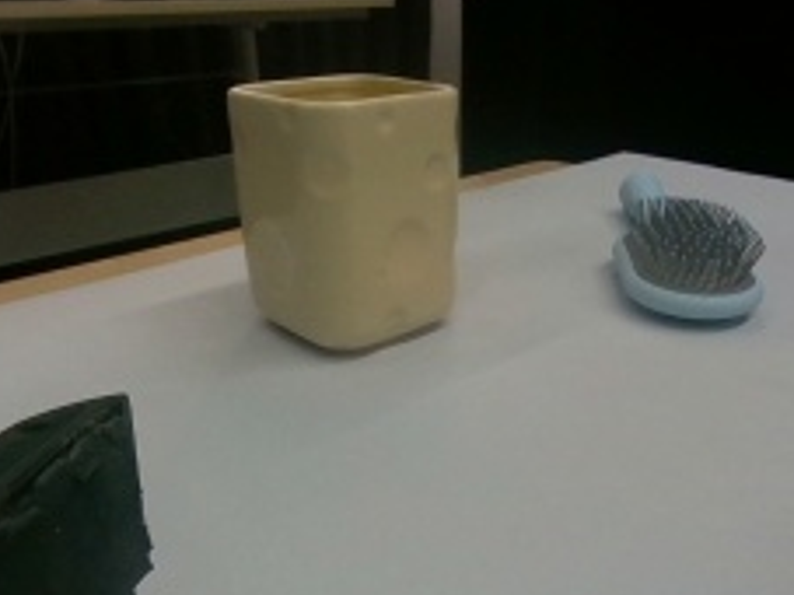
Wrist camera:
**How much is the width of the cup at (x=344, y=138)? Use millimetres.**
Around 99 mm.

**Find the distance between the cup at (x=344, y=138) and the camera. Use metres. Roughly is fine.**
Around 0.30 m.

